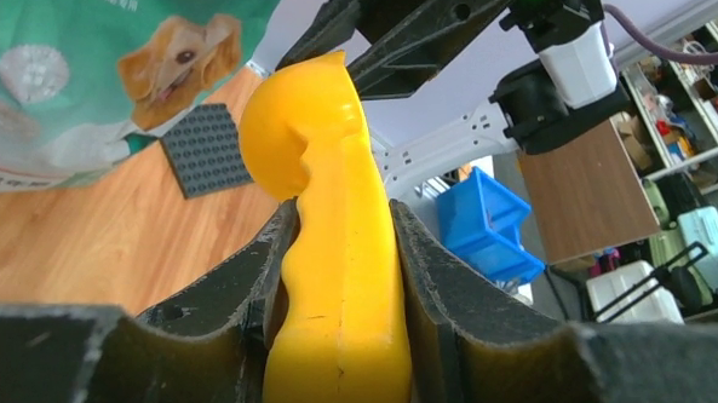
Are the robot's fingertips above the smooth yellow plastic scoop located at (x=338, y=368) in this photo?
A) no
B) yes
B
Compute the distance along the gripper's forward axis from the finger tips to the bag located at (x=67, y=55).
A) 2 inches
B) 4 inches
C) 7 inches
C
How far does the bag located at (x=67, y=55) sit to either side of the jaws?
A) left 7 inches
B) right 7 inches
A
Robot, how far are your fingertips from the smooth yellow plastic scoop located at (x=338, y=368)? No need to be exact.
3 inches.
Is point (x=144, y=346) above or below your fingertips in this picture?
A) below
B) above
A
